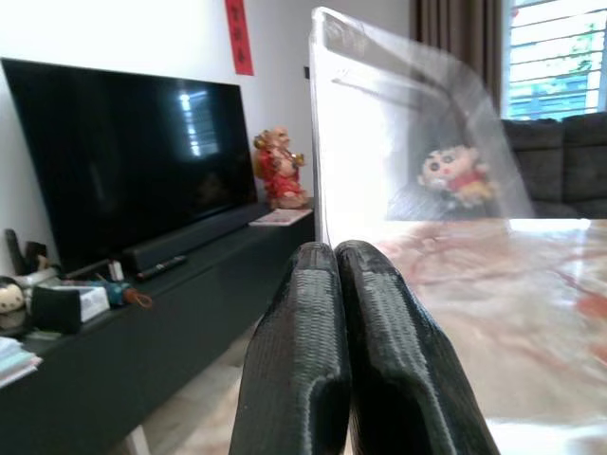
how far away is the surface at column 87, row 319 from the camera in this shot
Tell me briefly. 34.4 in.
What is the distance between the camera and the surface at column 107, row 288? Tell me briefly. About 36.6 in from the camera.
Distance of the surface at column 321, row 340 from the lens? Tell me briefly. It's 2.3 in away.
